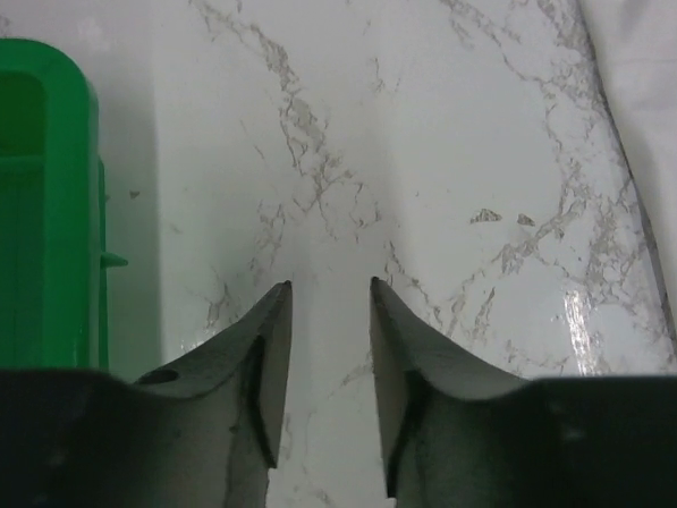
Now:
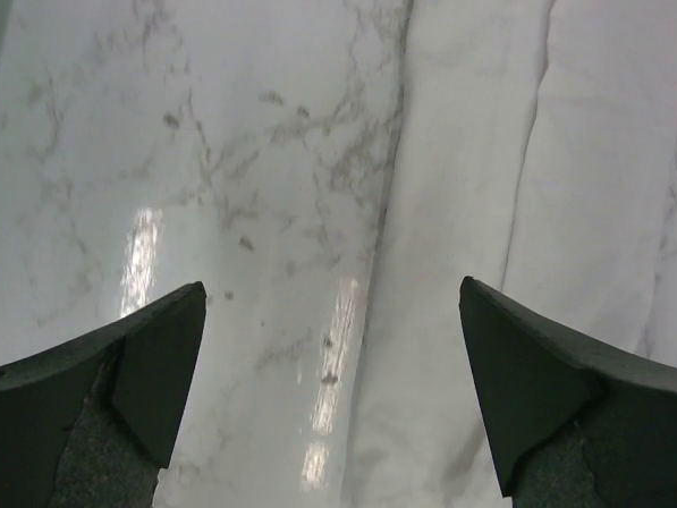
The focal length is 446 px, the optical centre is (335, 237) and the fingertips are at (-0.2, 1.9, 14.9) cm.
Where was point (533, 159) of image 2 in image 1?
out of view
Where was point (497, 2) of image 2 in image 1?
out of view
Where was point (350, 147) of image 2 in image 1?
[593, 244]
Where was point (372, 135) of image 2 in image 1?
[610, 220]
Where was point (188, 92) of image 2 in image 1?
[391, 245]
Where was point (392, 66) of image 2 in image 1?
[599, 129]
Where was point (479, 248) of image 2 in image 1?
out of view
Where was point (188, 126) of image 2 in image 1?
[402, 283]
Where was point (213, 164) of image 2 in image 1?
[448, 324]
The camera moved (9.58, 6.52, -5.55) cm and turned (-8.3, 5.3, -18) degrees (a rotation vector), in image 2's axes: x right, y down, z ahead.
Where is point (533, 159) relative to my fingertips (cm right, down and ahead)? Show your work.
Match in image 1: out of view, so can't triangulate
Depth by eye ≈ 31.5 cm
Right of the camera = (x - centre x) · depth / focal length = (533 - 335) · 31.5 / 446 = 14.0 cm
Down from the camera = (y - centre y) · depth / focal length = (159 - 237) · 31.5 / 446 = -5.5 cm
From the fingertips = (right, down, depth) - fingertips = (14.0, -5.5, 31.5) - (-0.2, 1.9, 14.9) = (14.2, -7.4, 16.6) cm
Would the fingertips close on that exact spot? no
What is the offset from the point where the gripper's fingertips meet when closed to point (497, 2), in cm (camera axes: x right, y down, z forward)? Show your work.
Match in image 1: out of view, so can't triangulate
Depth by eye ≈ 30.1 cm
Right of the camera ≈ 11.1 cm
Down from the camera ≈ -16.1 cm
From the fingertips = (right, down, depth) - fingertips = (11.1, -16.1, 30.1) - (-0.2, 1.9, 14.9) = (11.3, -18.0, 15.2) cm
Would the fingertips close on that exact spot? no
